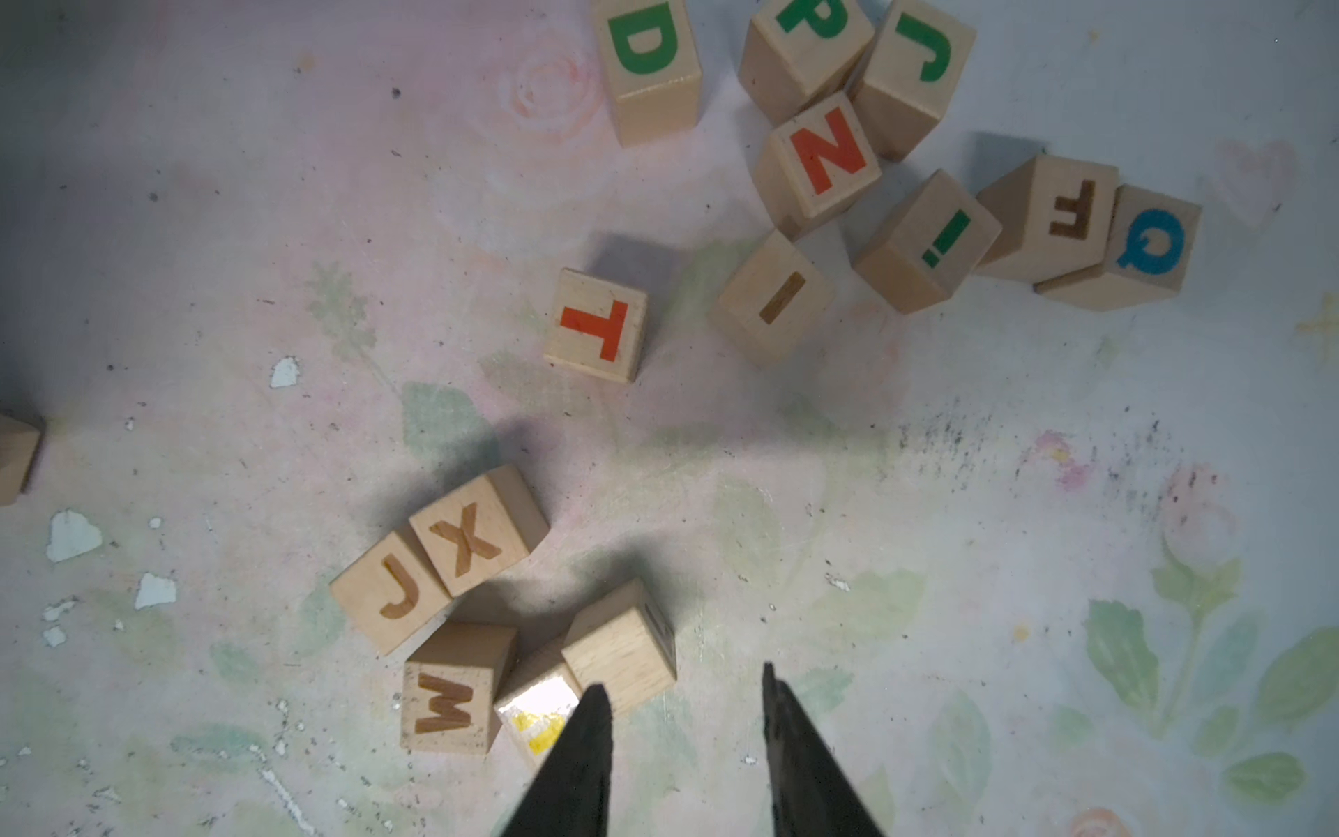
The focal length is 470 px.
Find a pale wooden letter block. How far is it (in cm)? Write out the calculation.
Pixel: (774, 300)
Edges: (736, 270), (806, 333)
Span in pixels = √((806 - 736)² + (333 - 270)²) = 94 px
Real span ≈ 3.0 cm
Depth = focal length · real span / span in pixels = 470 · 3.0 / 94 = 15.0 cm
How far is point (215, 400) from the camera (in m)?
0.180
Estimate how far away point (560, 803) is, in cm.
6.5
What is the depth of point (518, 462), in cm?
18.6
